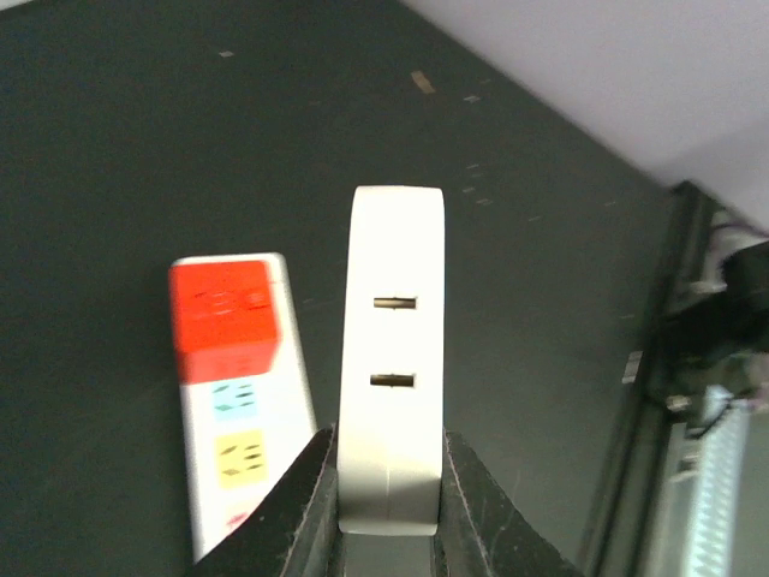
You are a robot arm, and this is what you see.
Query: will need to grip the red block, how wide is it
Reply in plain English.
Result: About 0.058 m, judging by the image.
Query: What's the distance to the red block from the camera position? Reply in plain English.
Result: 0.287 m or so.
